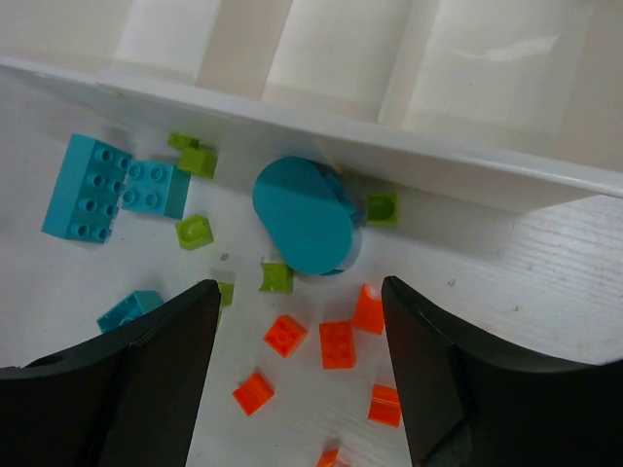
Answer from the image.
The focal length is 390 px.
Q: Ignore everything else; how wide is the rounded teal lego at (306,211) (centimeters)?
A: Roughly 4.2cm
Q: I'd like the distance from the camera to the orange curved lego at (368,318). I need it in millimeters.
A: Roughly 192mm
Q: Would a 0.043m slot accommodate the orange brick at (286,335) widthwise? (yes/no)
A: Yes
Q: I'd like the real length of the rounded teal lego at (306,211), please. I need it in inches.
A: Roughly 2.5in
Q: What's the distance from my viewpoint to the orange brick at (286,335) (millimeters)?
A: Roughly 202mm
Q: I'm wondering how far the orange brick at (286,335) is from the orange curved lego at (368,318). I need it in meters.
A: Roughly 0.044m
